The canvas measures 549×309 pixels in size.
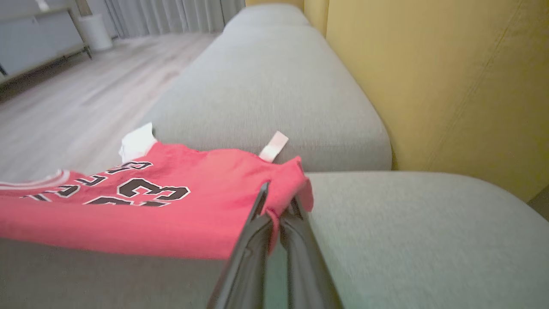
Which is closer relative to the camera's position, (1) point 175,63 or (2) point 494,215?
(2) point 494,215

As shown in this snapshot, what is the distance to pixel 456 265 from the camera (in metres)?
0.18

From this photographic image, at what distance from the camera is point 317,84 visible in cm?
51.5

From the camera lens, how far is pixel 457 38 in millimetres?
281

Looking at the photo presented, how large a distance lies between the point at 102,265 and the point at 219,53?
0.74m

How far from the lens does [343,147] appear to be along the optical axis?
385 mm

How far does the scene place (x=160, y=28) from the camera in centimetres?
289.9

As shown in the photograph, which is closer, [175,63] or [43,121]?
[43,121]

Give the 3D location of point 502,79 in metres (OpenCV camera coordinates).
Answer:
(0.295, -0.120, 0.257)

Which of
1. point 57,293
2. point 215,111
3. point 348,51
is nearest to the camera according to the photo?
point 57,293

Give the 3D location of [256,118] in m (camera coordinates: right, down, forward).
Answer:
(-0.035, -0.103, 0.413)

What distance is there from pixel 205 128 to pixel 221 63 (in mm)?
336

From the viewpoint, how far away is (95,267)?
182 mm

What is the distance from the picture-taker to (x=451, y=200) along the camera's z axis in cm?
24.6

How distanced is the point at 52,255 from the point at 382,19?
70.6cm

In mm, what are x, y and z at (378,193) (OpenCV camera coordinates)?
(126, 27, 256)

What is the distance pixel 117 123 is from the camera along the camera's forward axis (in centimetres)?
113.7

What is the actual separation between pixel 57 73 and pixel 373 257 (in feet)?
9.60

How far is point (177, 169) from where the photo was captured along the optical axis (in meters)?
0.29

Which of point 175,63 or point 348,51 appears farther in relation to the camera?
point 175,63

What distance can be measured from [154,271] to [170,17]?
3685 millimetres

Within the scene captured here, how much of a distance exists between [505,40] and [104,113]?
1632mm

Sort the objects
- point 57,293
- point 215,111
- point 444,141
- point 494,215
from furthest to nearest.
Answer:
1. point 215,111
2. point 444,141
3. point 494,215
4. point 57,293
